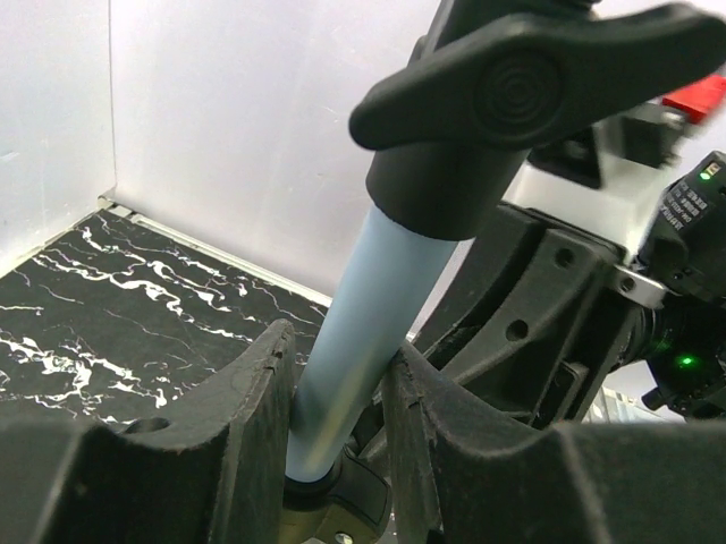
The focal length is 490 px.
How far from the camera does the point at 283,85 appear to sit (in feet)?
1.841

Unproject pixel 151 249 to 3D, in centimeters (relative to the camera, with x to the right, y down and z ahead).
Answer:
(-27.7, -2.9, 63.1)

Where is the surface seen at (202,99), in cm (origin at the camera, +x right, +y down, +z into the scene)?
(-19.7, -21.2, 59.4)

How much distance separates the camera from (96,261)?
583 millimetres

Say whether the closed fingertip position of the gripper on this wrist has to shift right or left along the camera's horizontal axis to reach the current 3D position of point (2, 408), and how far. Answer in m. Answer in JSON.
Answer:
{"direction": "left", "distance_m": 0.310}

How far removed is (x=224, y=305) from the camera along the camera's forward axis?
599mm

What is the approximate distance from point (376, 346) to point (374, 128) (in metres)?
0.051

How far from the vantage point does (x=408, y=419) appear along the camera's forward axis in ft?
0.320

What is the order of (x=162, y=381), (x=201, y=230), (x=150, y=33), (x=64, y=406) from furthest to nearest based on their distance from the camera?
(x=201, y=230) → (x=150, y=33) → (x=162, y=381) → (x=64, y=406)

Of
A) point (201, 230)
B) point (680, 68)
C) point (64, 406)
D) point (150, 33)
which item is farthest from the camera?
point (201, 230)

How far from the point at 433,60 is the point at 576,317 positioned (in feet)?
0.421

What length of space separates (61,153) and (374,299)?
2.007 feet

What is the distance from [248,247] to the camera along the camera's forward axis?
2.306 ft

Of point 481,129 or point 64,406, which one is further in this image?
point 64,406

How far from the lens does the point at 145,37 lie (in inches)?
22.37

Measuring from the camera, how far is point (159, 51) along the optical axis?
1.881 ft

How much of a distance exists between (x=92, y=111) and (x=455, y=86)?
656 millimetres

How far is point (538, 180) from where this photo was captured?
0.600 feet

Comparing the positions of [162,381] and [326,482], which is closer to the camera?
[326,482]

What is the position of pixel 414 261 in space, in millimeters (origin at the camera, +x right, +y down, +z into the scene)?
(10, -2, 96)

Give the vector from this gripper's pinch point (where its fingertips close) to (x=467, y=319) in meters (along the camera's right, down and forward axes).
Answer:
(0.048, -0.001, 0.040)

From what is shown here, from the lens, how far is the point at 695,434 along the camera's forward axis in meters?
0.039

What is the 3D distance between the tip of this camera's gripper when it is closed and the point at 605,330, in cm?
10.5

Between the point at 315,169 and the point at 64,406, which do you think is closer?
the point at 64,406

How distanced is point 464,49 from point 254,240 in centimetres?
64.5

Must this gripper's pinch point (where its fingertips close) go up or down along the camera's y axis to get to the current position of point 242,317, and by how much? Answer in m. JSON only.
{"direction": "down", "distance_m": 0.037}

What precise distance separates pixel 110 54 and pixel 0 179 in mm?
206
